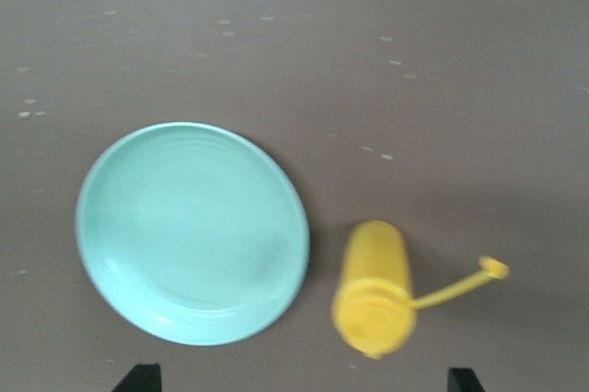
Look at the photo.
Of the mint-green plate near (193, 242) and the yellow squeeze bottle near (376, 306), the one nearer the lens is the yellow squeeze bottle.
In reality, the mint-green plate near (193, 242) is 198 mm wide.
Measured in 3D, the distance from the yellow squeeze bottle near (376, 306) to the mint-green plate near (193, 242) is 215 mm.
